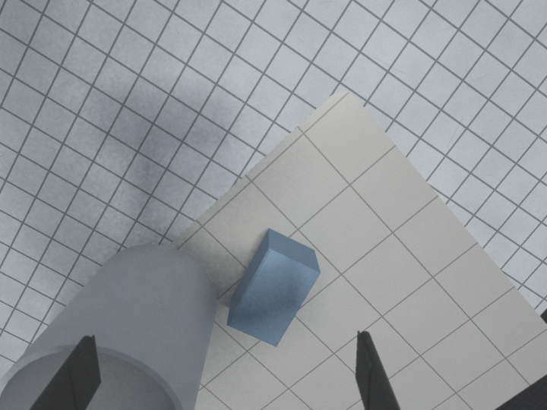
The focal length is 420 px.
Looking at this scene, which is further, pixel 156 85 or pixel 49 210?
pixel 49 210

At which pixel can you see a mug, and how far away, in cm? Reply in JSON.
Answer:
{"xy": [133, 324], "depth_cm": 19.4}

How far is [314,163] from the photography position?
0.266 metres

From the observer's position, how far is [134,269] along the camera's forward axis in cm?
24.2

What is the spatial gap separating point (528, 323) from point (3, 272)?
0.367 m

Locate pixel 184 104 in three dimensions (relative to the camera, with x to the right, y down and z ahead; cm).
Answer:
(-5.4, -6.1, 25.5)

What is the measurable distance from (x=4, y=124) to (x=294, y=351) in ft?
0.795

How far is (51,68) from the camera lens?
249 millimetres

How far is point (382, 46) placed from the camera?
0.247 metres

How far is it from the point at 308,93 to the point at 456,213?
0.126 metres

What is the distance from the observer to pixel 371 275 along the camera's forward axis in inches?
11.35

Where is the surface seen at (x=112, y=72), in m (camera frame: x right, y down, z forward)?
(-0.096, -0.079, 0.250)

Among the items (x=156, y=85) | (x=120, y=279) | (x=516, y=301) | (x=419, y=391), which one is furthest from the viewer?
(x=419, y=391)

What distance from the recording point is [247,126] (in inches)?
10.22

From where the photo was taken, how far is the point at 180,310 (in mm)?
226

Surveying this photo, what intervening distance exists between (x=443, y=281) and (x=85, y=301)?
22.6 centimetres

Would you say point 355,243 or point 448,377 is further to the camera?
point 448,377

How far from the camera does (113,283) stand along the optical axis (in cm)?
22.6

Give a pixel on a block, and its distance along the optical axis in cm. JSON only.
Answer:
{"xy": [273, 288], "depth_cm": 24.9}
